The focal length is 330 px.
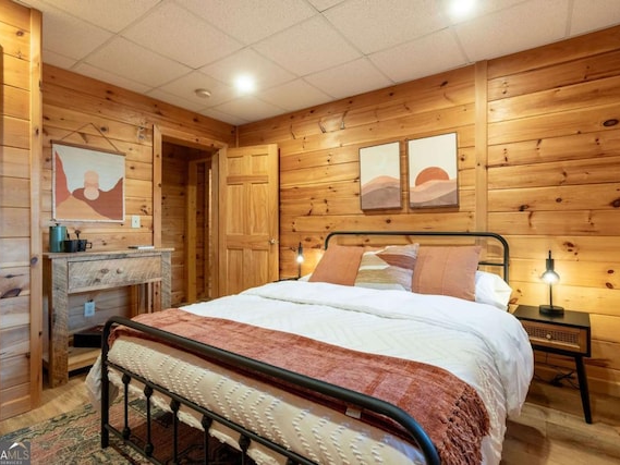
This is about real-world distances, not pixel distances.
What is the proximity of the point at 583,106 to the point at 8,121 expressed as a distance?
148 inches

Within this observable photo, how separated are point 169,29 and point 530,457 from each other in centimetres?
327

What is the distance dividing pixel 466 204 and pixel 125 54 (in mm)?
2948

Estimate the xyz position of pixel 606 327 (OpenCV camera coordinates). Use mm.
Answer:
(2004, 641, 2246)

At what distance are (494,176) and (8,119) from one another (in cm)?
335

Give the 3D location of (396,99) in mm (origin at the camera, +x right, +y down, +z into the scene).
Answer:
(806, -1246, 3109)

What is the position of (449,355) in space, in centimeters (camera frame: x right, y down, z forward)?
(52, 46, 123)

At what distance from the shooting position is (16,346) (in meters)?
2.05

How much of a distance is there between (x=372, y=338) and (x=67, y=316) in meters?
2.27

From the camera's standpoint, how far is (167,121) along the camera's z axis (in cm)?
351

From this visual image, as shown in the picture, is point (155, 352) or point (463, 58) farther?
point (463, 58)

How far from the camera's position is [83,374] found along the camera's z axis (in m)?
2.64

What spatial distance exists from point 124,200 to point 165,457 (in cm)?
232

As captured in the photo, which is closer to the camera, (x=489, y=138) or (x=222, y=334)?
(x=222, y=334)

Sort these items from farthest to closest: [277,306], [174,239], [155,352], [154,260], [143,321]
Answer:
[174,239], [154,260], [277,306], [143,321], [155,352]

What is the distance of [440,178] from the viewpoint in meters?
2.83

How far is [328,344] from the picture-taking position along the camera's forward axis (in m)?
1.31

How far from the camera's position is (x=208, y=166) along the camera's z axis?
200 inches

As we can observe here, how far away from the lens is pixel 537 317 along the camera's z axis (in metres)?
2.11

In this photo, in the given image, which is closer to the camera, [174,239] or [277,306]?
[277,306]

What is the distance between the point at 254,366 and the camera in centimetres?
102

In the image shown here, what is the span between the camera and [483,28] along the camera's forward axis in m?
2.24

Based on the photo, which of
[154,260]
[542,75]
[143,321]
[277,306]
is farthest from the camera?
[154,260]
